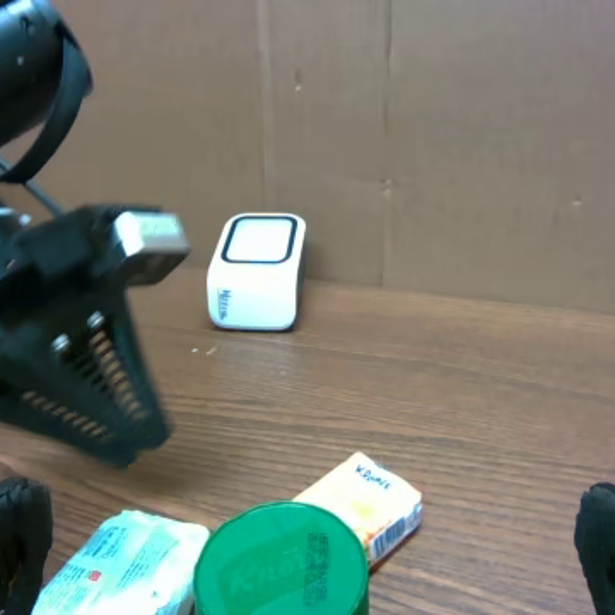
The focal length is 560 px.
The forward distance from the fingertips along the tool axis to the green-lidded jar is 0.075 meters.
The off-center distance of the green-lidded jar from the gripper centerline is 0.012 meters left.
